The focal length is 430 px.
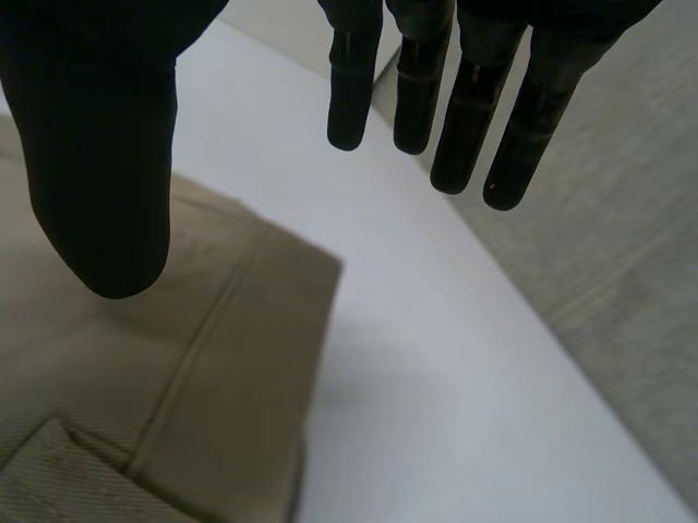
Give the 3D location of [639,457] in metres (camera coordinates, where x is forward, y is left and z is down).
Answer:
(0.447, -0.309, 0.210)

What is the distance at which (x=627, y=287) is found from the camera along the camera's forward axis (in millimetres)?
495

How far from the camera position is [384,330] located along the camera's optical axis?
0.313m

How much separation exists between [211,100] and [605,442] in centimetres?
51.0

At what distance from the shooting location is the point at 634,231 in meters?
0.499

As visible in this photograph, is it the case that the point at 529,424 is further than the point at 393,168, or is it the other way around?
the point at 393,168

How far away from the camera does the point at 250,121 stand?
1.431ft

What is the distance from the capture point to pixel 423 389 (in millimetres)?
293

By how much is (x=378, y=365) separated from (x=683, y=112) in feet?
1.553

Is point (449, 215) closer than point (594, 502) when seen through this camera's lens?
No

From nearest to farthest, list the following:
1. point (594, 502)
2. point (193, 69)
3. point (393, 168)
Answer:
point (594, 502) < point (193, 69) < point (393, 168)

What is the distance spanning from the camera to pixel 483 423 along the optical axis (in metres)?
0.309

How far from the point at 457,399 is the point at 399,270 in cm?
13.0

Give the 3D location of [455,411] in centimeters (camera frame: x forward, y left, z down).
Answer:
(29.7, -7.6, 10.6)

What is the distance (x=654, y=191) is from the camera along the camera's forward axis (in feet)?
1.606

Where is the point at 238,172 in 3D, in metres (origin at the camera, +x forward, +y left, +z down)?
(0.348, 0.087, -0.069)

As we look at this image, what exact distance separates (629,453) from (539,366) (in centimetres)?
12.7

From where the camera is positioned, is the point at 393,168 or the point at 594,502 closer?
the point at 594,502

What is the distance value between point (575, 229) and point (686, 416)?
0.772ft

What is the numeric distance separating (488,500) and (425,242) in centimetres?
29.2

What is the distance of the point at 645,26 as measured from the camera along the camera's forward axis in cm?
52.2

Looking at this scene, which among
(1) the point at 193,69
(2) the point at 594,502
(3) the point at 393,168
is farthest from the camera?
(3) the point at 393,168

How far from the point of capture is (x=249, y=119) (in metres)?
0.439
